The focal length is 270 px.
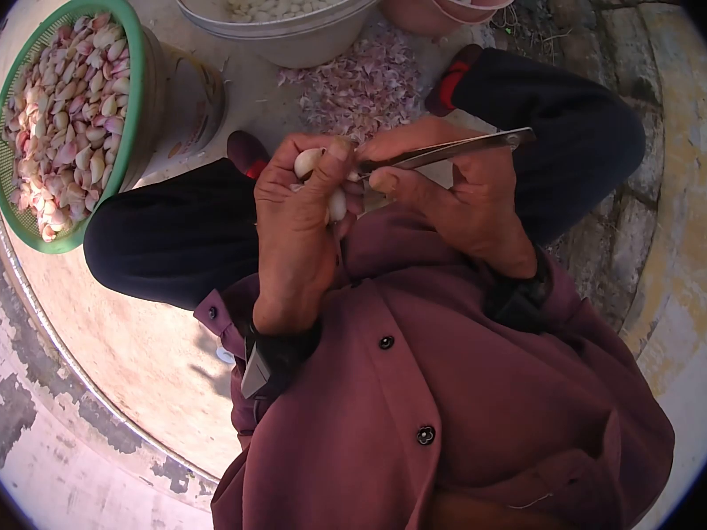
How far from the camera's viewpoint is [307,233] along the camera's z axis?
17.1cm

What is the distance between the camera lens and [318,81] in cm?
51.4

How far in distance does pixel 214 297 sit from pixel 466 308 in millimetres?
235

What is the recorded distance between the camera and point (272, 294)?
188mm

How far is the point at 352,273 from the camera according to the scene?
30.1 centimetres

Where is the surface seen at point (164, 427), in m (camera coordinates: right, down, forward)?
(-1.303, 1.156, 1.288)

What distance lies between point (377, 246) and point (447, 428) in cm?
21.2

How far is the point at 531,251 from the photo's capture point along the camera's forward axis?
20.2 centimetres

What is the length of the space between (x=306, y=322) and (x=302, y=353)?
3.0 cm

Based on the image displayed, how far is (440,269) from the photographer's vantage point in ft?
0.841

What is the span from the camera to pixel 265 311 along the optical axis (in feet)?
0.648

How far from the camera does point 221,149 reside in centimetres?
55.7

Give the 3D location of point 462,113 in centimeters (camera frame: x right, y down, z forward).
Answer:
(27.9, -38.0, 57.2)

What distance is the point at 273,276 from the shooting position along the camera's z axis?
181 millimetres

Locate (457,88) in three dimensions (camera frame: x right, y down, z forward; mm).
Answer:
(215, -352, 434)

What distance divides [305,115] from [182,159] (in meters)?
0.342

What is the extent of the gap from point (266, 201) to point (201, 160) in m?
0.570
